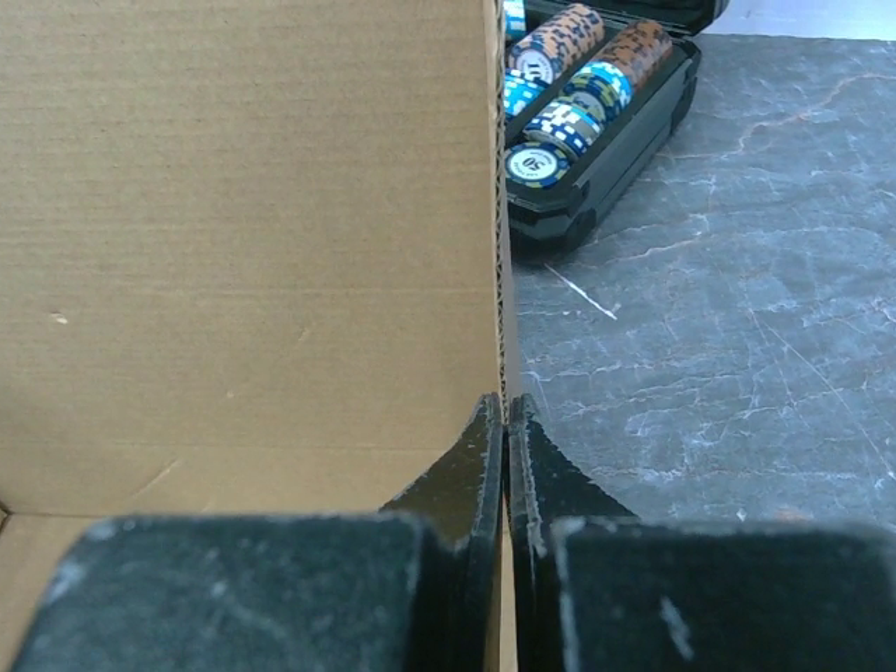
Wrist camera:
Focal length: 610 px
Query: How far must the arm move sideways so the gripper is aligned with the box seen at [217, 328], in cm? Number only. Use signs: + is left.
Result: 8.6
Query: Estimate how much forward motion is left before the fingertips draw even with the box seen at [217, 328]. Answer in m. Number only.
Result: 0.034
